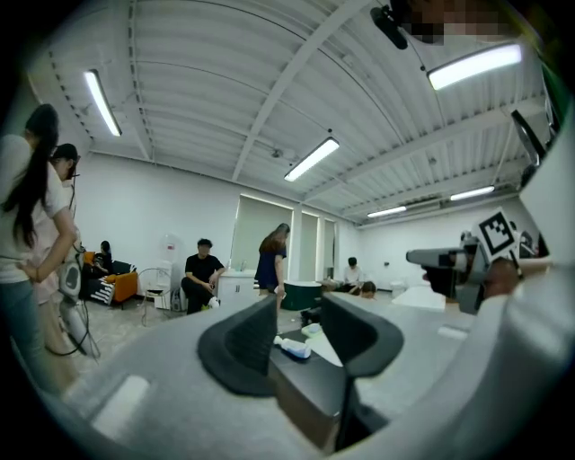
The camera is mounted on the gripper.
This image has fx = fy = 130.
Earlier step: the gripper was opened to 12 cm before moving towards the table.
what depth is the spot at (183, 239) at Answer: 224 centimetres
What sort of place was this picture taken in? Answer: A large white indoor workspace
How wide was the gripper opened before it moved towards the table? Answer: 12 cm
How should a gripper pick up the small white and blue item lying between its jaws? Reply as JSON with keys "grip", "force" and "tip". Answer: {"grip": "close both jaws evenly around its middle", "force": "gentle", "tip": "centre it between the jaws before lifting so it doesn't slip or get squashed"}
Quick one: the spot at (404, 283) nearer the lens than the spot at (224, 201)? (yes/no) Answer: no
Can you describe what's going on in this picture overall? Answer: A wide fisheye view looks past dark gripper jaws over a grey surface into a bright room with white walls and strip lights on the ceiling. Several people are around the room, some standing and others sitting. On the right is another device with a black and white square marker on it.
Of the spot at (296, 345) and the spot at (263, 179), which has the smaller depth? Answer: the spot at (296, 345)
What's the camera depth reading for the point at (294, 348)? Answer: 47 centimetres
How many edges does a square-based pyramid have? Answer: Eight
